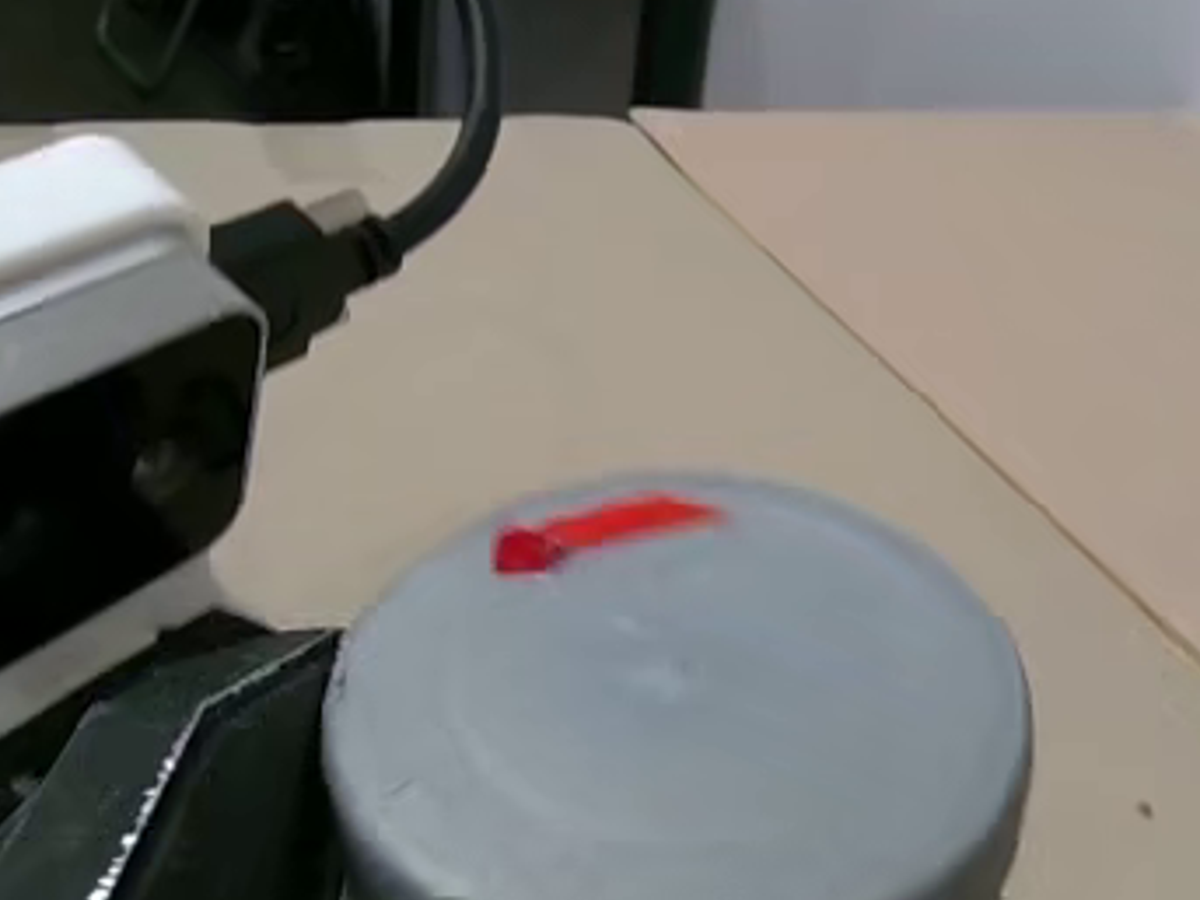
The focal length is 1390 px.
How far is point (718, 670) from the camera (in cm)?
9.3
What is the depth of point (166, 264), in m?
0.15
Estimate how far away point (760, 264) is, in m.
0.59
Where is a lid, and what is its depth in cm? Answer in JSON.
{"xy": [669, 719], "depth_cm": 8.9}
